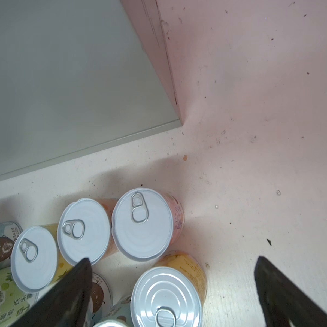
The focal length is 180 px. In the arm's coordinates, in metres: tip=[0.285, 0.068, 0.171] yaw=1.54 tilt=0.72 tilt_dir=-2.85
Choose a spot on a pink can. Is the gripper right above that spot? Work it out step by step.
Pink can: pixel (143, 223)
Where the gripper would land: (200, 229)
Offset right in the image ≈ -0.057 m
Offset up in the image ≈ 0.011 m
Image right, in the arm's axes = (cos(yaw), sin(yaw)) = (cos(1.54), sin(1.54)) = (0.031, 1.000)
Image up, in the arm's axes = (-sin(yaw), cos(yaw)) = (-1.000, 0.031)
Move = offset right × image right + offset up × image up = -0.057 × (0.031, 1.000) + 0.011 × (-1.000, 0.031) = (-0.013, -0.057) m
Target = tip + move = (0.285, 0.068) + (-0.013, -0.057) = (0.272, 0.011) m
Length of the move = √((-0.013)² + (-0.057)²) = 0.058 m
Lined up (within 0.02 m)? 0.058 ≥ 0.02, so no
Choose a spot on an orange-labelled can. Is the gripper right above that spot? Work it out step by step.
Orange-labelled can: pixel (168, 294)
Where the gripper would land: (200, 229)
Offset right in the image ≈ -0.029 m
Offset up in the image ≈ -0.053 m
Image right, in the arm's axes = (cos(yaw), sin(yaw)) = (cos(1.54), sin(1.54)) = (0.031, 1.000)
Image up, in the arm's axes = (-sin(yaw), cos(yaw)) = (-1.000, 0.031)
Move = offset right × image right + offset up × image up = -0.029 × (0.031, 1.000) + (-0.053) × (-1.000, 0.031) = (0.052, -0.031) m
Target = tip + move = (0.285, 0.068) + (0.052, -0.031) = (0.337, 0.037) m
Length of the move = √(0.052² + (-0.031)²) = 0.061 m
Lined up (within 0.02 m)? 0.061 ≥ 0.02, so no
